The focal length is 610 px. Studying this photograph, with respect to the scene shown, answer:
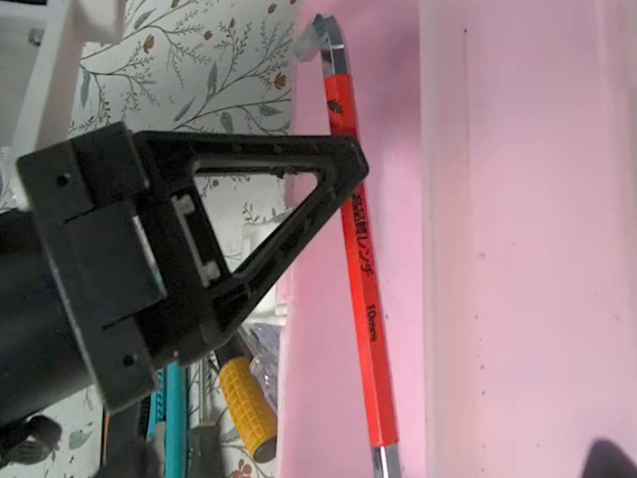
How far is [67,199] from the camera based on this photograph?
158 millimetres

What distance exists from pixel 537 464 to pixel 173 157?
14.4cm

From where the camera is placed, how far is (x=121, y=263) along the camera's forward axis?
16.0 cm

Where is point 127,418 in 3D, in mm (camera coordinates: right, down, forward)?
(-125, 107, 442)

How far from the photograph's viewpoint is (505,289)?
0.670 feet

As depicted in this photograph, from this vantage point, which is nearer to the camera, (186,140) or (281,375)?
(186,140)

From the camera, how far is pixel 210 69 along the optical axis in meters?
0.455

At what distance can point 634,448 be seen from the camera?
190 millimetres

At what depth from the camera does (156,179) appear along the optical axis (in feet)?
0.602

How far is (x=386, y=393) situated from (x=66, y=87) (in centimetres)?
15.0

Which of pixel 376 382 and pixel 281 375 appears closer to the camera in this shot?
pixel 376 382

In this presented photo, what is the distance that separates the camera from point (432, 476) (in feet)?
0.639

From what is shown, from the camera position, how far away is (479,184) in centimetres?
20.9

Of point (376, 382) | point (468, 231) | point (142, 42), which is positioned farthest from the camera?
point (142, 42)

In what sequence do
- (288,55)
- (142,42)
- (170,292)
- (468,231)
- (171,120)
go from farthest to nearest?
1. (142,42)
2. (171,120)
3. (288,55)
4. (468,231)
5. (170,292)

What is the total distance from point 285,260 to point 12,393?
8.1cm

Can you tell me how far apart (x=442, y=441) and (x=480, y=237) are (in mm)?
61

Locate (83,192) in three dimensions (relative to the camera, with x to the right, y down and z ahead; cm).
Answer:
(-5.9, -1.2, 15.9)

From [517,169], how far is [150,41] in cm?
39.9

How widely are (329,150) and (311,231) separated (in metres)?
0.029

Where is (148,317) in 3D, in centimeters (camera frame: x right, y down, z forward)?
(-4.7, 1.9, 18.0)

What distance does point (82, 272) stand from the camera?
0.158 m

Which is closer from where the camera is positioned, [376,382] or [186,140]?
[186,140]
